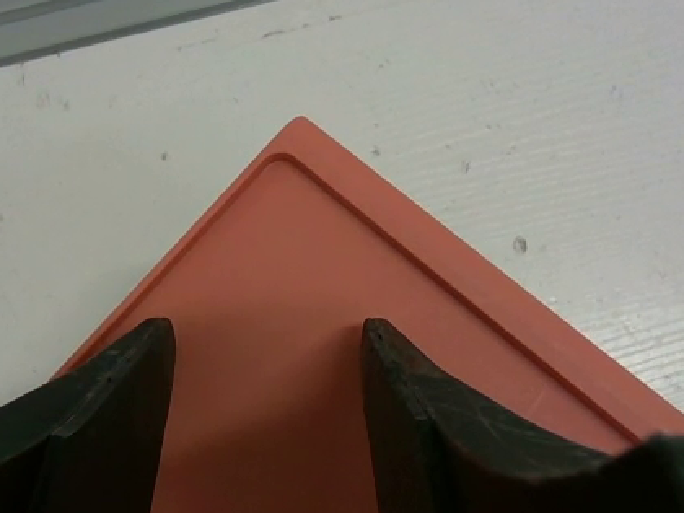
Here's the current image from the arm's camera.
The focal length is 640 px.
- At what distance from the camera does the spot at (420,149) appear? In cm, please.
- 32.1 cm
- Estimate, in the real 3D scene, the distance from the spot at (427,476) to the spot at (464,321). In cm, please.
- 8.8 cm
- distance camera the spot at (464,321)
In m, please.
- 0.159 m
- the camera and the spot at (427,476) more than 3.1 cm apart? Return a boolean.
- True
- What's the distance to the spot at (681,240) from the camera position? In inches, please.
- 12.3 in
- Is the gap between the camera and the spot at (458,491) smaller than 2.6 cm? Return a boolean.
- False
